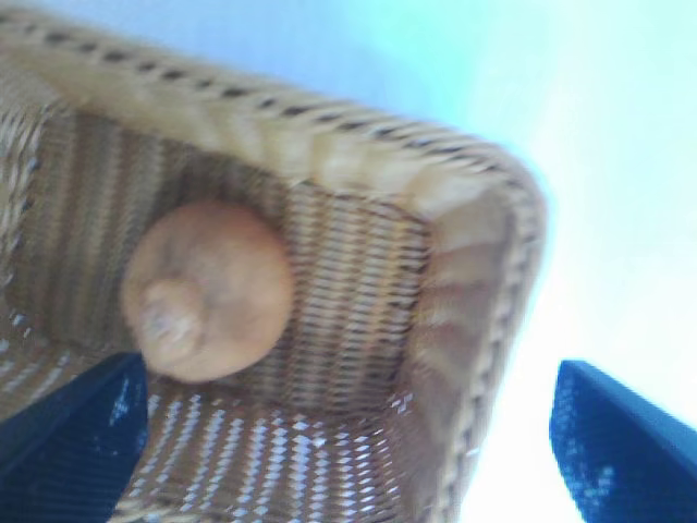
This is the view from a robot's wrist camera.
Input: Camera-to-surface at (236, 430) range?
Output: 29.4 cm
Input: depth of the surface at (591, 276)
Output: 30.8 cm
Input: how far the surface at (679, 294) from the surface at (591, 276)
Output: 4.9 cm
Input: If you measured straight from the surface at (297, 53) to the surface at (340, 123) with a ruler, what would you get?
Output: 10.4 cm
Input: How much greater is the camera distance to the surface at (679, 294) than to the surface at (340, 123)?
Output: 9.7 cm
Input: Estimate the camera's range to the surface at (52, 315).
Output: 30.2 cm
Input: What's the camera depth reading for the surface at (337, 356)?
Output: 30.9 cm
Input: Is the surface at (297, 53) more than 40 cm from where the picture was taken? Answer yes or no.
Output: no
